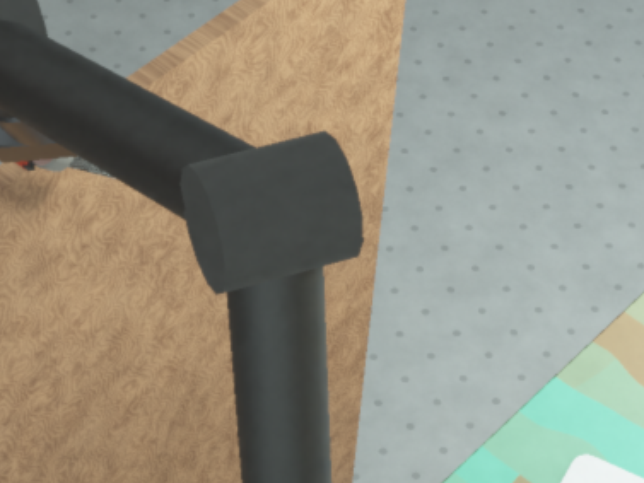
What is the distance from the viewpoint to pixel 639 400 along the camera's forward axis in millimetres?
1543

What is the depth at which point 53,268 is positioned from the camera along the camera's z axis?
152.7cm

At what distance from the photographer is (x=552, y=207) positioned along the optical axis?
2.866 metres

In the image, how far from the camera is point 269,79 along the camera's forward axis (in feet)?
5.385

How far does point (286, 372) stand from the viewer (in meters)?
0.936

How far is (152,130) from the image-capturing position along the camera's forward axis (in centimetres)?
94.4

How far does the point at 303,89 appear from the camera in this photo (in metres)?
1.701

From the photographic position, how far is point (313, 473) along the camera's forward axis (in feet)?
3.237

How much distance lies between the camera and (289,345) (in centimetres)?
92.6
